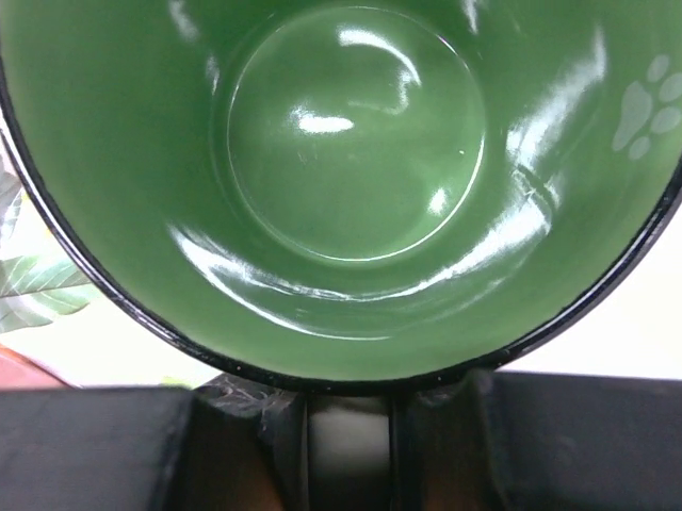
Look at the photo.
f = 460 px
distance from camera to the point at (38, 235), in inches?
8.0 inches

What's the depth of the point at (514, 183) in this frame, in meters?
0.135 meters

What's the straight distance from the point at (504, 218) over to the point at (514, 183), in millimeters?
11 millimeters

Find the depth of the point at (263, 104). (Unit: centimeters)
15.9 centimeters

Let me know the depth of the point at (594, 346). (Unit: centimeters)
20.9 centimeters

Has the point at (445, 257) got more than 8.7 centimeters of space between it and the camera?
yes

